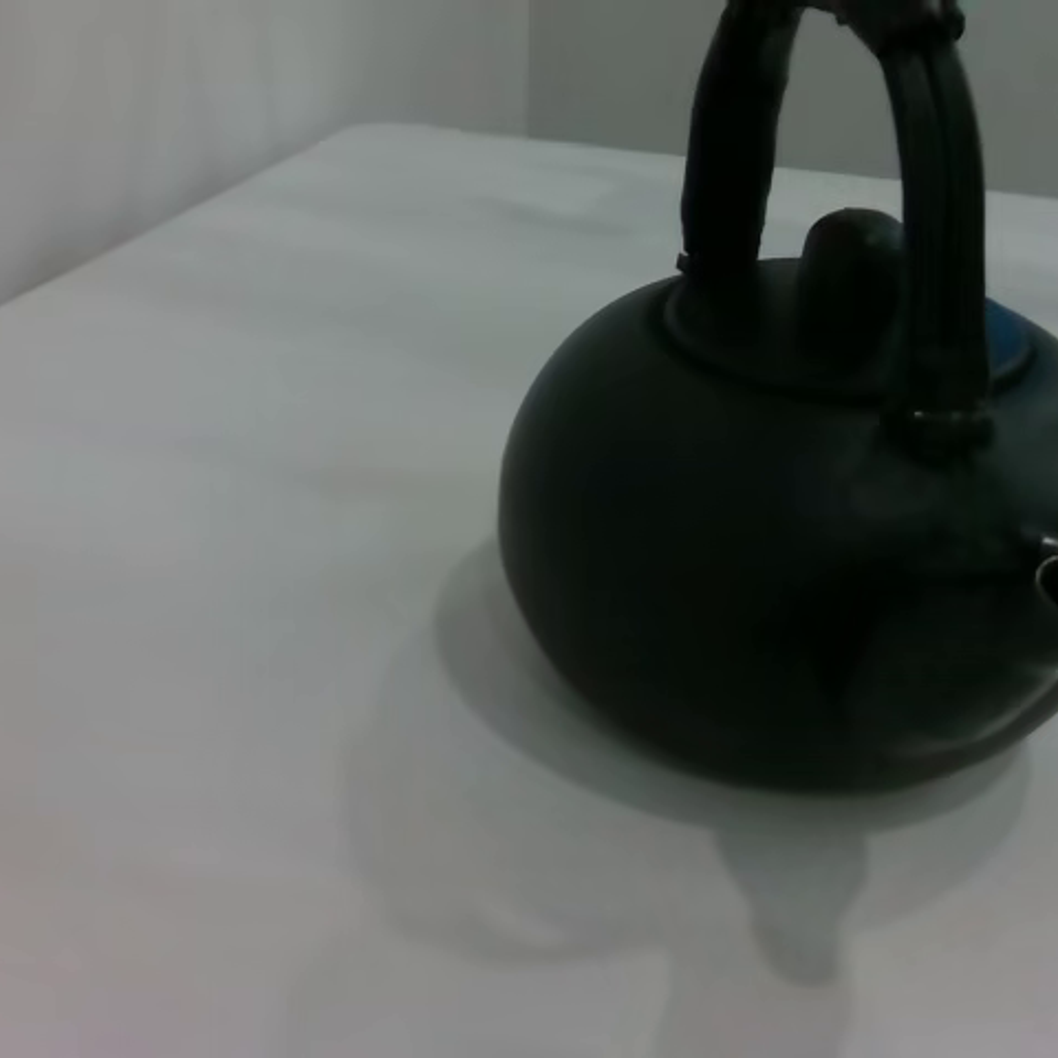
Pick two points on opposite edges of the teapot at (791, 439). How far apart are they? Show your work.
Actual span ≈ 13.7 cm
Edges: (685, 169), (925, 778)
Span in pixels = √((925 − 685)² + (778 − 169)²) = 655 px
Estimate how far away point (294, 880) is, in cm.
26.0
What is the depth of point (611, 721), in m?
0.29
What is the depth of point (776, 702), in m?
0.25
